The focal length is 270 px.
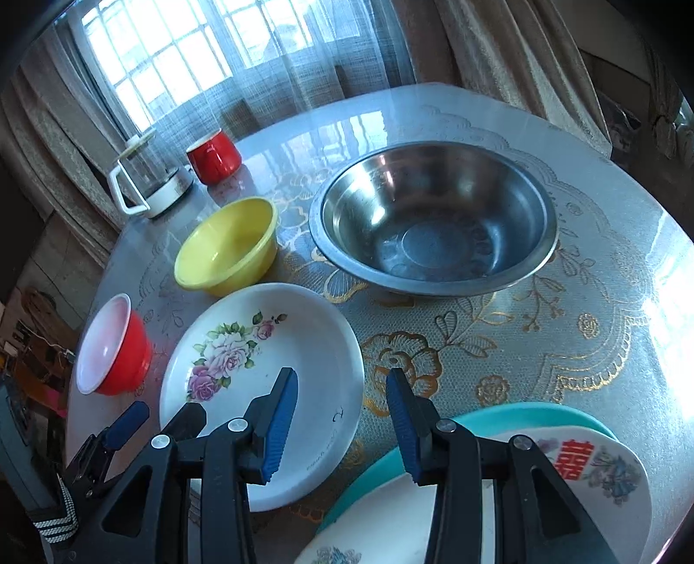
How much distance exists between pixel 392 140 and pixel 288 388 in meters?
0.37

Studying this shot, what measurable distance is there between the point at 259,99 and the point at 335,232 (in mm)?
859

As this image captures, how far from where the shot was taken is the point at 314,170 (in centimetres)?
33.4

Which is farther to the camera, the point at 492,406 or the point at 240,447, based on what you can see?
the point at 492,406

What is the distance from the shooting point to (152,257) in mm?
346

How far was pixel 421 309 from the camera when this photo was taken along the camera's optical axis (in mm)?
177

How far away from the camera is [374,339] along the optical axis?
0.17 metres

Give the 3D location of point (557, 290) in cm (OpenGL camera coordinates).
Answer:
(16.1, 0.9, -15.1)

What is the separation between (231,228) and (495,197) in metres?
0.26

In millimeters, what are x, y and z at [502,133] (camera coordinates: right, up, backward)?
(247, 260, -292)

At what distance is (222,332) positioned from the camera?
0.645 ft

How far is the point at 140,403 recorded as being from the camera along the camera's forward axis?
0.17 metres

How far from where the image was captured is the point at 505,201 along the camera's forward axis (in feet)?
0.56

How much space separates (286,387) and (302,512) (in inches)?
3.64

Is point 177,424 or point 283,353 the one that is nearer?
point 177,424

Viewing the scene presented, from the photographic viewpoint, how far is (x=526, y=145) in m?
0.26

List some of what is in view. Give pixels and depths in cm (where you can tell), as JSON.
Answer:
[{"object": "yellow bowl", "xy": [230, 248], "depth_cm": 26.9}, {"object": "red mug", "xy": [214, 156], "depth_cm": 36.7}, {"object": "teal plate", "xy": [521, 411], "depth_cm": 10.9}, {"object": "glossy round table", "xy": [607, 303]}, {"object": "glass kettle", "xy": [147, 177]}, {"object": "white floral plate", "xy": [273, 370]}]

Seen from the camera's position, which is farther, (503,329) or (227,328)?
(227,328)
